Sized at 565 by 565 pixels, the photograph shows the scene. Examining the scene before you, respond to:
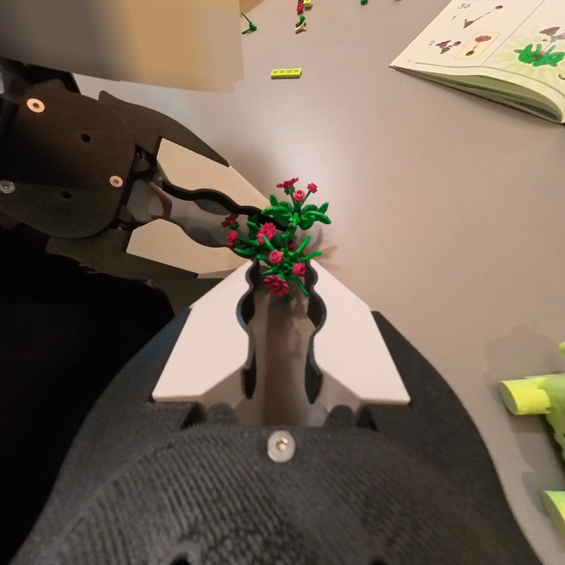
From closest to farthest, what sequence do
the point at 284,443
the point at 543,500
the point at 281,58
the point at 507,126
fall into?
the point at 284,443
the point at 543,500
the point at 507,126
the point at 281,58

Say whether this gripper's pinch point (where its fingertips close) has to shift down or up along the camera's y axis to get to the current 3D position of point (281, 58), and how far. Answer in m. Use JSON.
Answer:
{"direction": "up", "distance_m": 0.225}

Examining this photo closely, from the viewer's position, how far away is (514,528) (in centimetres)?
4.3

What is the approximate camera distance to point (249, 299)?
0.103 metres

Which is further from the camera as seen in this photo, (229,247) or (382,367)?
(229,247)

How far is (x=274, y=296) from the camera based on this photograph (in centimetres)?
18.2

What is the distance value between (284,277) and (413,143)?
15.3cm

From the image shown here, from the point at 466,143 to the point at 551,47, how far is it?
7.7cm

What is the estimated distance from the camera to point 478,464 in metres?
0.051

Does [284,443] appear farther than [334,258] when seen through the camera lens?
No

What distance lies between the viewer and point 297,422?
15.3cm

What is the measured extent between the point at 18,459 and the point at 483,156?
0.351 meters

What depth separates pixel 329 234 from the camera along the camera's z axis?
184mm

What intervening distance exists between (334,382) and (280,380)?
0.344 ft

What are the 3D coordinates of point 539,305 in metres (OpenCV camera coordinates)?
(0.149, 0.013, 0.137)

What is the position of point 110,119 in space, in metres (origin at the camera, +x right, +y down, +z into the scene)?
(-0.089, -0.084, 0.122)

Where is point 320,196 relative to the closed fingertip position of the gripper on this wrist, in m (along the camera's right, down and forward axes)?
(0.032, -0.056, 0.043)

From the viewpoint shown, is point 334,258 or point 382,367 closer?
point 382,367

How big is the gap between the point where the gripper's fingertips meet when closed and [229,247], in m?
0.037

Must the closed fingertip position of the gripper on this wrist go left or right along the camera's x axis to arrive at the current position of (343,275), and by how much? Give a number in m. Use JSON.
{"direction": "right", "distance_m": 0.044}

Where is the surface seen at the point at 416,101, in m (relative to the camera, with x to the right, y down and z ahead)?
(0.110, -0.149, 0.196)

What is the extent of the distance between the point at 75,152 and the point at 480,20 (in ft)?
1.016

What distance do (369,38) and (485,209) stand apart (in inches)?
8.09

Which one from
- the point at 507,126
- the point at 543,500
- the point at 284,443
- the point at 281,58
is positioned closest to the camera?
the point at 284,443

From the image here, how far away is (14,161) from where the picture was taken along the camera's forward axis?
4.27 inches

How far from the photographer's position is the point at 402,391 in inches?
2.54

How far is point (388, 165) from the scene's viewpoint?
0.187 m
